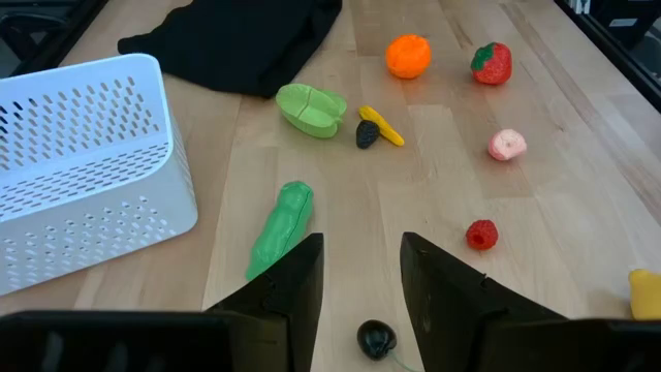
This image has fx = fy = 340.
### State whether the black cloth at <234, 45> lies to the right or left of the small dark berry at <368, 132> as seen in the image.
Left

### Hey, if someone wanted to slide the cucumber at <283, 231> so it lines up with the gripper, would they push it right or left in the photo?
Right

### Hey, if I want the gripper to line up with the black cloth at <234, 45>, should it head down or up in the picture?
Up

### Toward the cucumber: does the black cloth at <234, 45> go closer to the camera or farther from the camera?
Closer

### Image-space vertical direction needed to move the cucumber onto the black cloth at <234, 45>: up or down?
Up

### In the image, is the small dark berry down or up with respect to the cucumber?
Up

